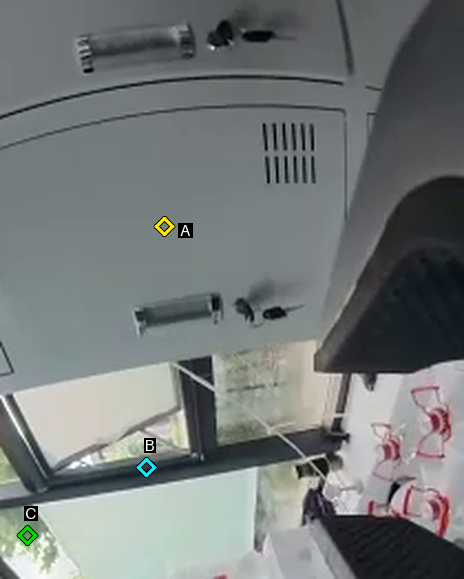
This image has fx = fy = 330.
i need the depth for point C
Point C is at a depth of 133.5 centimetres.
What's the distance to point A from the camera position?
From the viewpoint of this photo, point A is 39.7 centimetres away.
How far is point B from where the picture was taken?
From the viewpoint of this photo, point B is 133.5 centimetres away.
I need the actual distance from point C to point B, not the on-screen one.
A string stretched from point C to point B would measure 100.9 centimetres.
